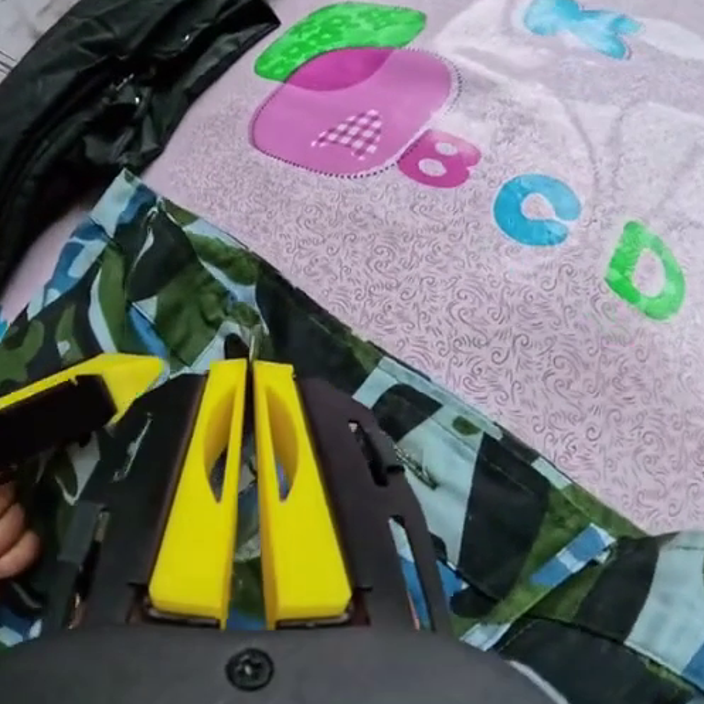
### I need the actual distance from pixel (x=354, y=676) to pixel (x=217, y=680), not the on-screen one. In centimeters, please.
1.8 centimetres

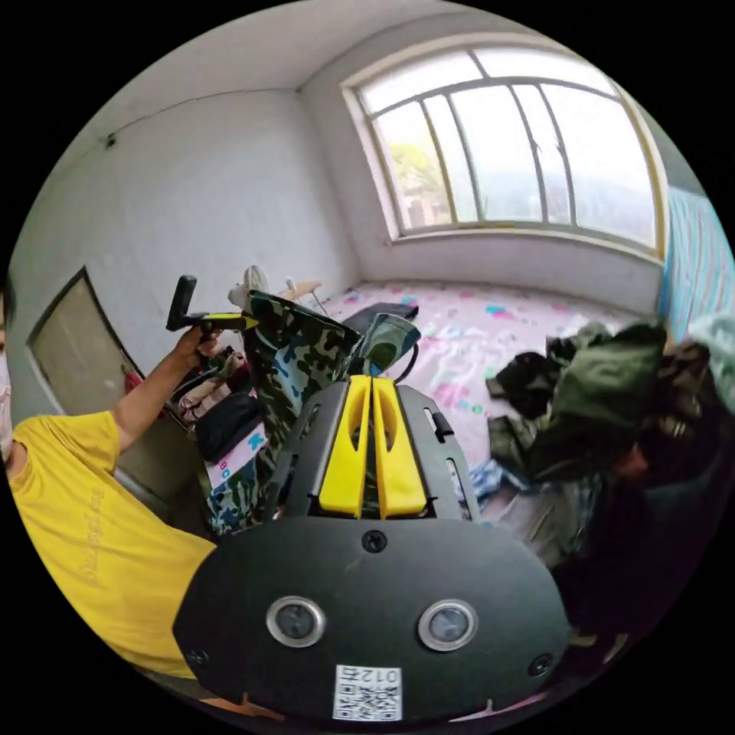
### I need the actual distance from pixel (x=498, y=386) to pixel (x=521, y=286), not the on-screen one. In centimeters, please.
129.9 centimetres

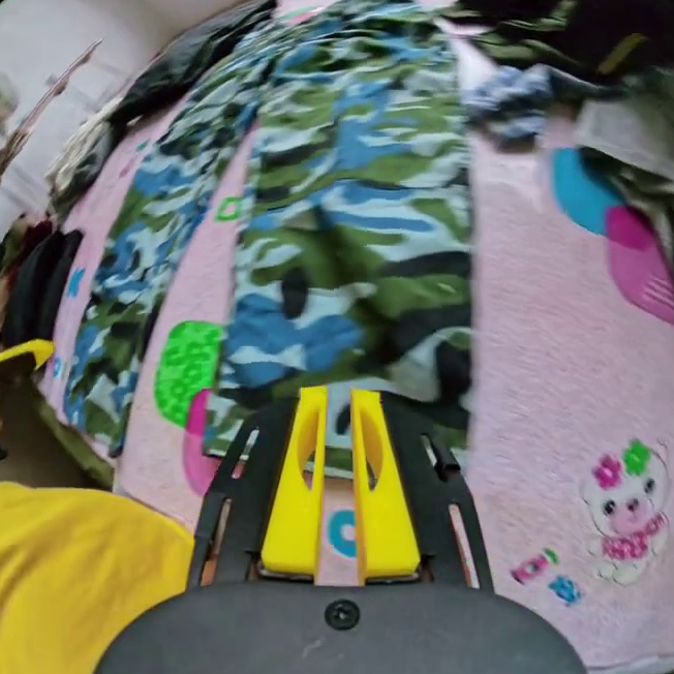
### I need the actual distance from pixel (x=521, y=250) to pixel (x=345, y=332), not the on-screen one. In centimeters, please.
18.8 centimetres

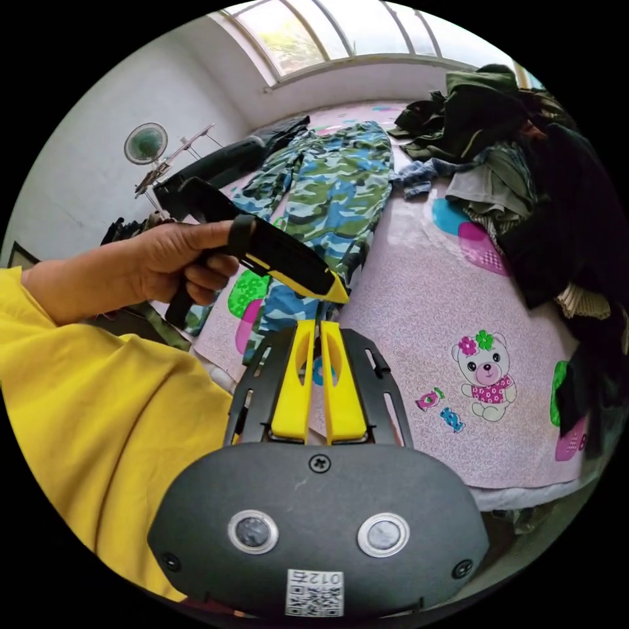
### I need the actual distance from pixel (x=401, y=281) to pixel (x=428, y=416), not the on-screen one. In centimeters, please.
22.9 centimetres

